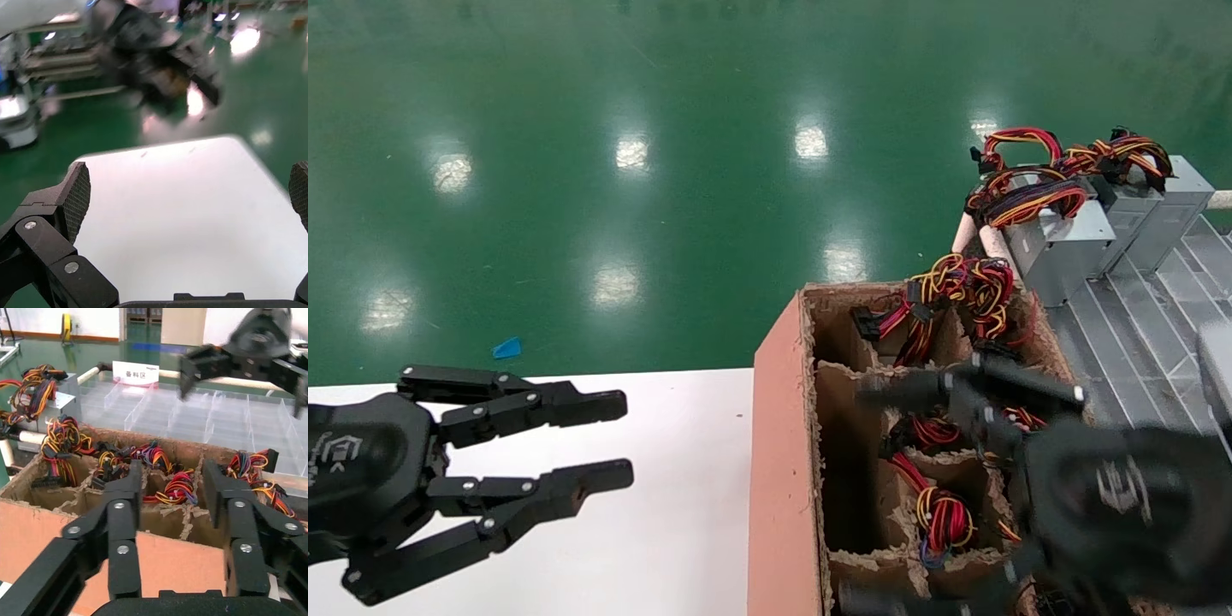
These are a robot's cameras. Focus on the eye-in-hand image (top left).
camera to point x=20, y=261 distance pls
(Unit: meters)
0.098 meters
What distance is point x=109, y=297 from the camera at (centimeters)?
7.3 centimeters
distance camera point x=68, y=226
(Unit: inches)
4.6 inches
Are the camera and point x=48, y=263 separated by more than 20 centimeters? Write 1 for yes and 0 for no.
0
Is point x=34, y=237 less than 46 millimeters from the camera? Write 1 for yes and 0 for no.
0
